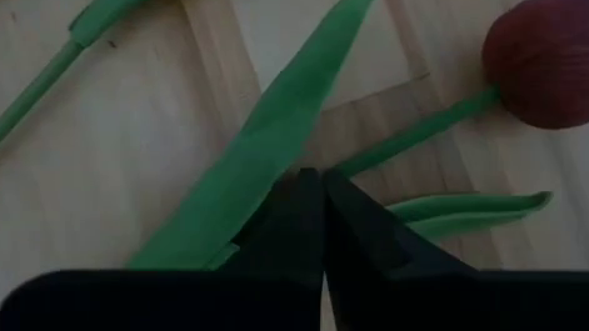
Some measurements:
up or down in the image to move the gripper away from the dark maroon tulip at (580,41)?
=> down
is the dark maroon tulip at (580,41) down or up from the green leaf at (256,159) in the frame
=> up
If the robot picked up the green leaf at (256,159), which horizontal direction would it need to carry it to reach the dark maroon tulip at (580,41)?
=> right
